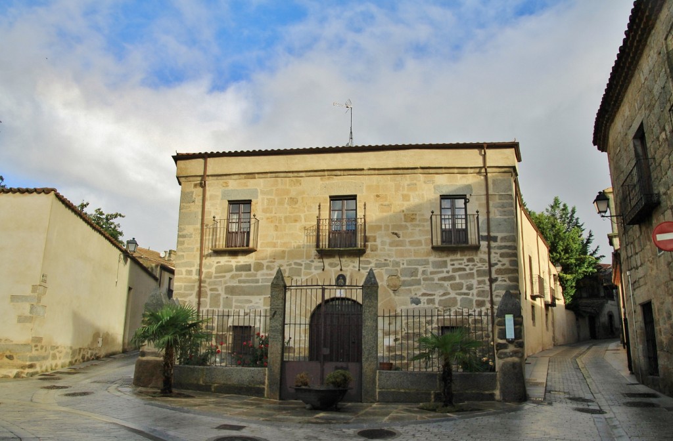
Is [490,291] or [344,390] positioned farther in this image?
[490,291]

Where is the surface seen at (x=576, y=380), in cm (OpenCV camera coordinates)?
(596, 400, 1305)

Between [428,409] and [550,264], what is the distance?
21.4 m

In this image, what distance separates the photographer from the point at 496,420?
835 centimetres

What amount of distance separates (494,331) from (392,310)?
3.70m

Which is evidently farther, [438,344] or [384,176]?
[384,176]

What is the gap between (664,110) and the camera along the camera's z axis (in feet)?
31.3

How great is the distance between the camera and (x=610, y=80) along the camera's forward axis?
1217cm

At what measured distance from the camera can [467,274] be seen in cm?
1372

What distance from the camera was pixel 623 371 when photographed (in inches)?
579

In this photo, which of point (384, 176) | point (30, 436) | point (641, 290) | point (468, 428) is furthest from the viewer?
point (384, 176)

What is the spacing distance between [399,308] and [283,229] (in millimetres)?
3889

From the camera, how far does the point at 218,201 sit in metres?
15.3

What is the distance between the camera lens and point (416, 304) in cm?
1373

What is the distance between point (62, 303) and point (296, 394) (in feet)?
29.1

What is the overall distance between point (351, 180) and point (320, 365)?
19.5ft

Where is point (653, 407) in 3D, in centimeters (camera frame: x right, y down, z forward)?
(566, 334, 935)

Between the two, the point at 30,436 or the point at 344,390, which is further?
the point at 344,390

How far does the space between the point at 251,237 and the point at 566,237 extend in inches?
987

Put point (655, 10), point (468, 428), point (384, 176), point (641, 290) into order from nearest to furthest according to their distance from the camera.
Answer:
1. point (468, 428)
2. point (655, 10)
3. point (641, 290)
4. point (384, 176)

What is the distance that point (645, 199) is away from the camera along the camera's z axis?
10.3 metres

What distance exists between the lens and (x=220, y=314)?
14.5 metres

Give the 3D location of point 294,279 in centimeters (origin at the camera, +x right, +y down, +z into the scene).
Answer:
(-114, 163, 1434)
